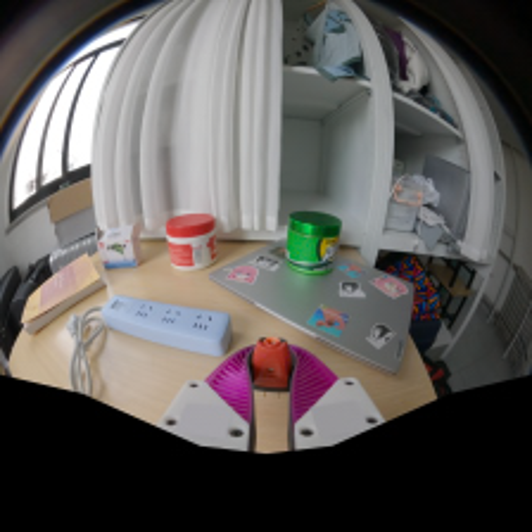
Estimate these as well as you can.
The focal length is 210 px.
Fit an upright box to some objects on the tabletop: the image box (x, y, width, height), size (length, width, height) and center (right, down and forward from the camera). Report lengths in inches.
- blue power strip: [102, 297, 128, 59], [7.2, 1.6, 1.3], [-5.2, 2.9, 8.9] in

